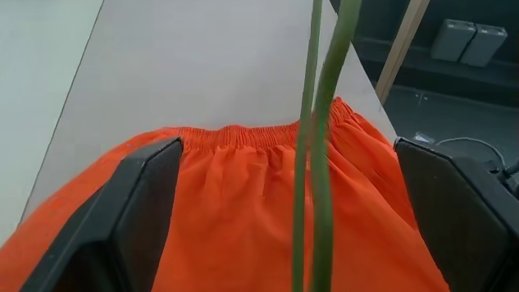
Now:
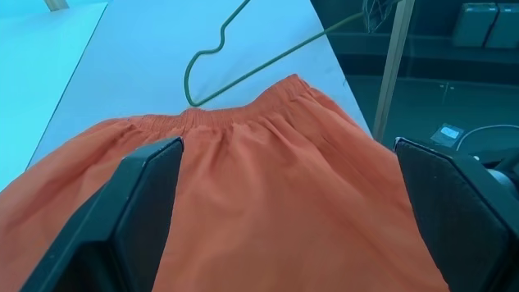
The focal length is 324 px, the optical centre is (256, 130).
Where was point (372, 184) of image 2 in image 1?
hidden
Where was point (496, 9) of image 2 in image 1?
[474, 29]
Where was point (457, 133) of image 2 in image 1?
[428, 142]
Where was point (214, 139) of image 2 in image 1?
[263, 163]
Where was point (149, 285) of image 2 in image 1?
on the gripper
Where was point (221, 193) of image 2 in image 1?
[279, 226]
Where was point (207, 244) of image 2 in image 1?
[271, 282]
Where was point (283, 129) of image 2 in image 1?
[332, 157]
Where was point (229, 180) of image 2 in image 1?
[286, 212]
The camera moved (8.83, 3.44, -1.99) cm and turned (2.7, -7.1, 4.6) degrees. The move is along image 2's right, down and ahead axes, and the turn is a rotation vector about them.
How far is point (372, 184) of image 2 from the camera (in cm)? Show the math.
In image 1: hidden, so can't triangulate
Depth ≈ 27.1 cm
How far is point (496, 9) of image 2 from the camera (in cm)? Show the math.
In image 1: (474, 29)
Lens distortion: too large to triangulate
Depth ≈ 121.5 cm
